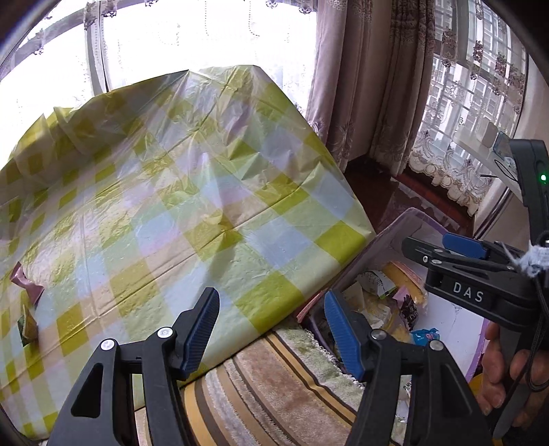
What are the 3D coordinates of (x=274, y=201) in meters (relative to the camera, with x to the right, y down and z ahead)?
(0.005, -0.047, 0.280)

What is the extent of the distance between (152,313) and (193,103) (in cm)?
42.4

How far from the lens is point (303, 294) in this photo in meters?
0.20

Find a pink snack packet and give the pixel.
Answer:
(25,283)

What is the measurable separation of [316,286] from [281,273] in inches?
1.51

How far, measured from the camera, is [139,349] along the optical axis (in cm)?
6.4

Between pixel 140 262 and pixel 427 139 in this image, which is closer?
pixel 140 262

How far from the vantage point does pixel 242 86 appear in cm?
30.4

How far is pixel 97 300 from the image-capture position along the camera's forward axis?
17.7 centimetres

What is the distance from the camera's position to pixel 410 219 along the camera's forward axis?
1.130ft

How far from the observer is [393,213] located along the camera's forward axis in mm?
1329

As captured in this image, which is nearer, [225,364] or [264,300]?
[225,364]

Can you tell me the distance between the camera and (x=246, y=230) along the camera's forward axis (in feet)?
0.81

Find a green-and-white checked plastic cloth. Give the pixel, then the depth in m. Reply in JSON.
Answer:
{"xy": [154, 205], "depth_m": 0.275}

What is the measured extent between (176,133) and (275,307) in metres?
0.39

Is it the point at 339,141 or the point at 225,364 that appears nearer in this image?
the point at 225,364

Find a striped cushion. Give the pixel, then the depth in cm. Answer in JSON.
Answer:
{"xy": [275, 387], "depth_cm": 11.9}

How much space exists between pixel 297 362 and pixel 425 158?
1715 millimetres

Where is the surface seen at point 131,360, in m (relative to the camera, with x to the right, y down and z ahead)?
(-0.053, 0.047, 0.058)

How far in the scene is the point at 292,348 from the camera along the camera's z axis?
160mm
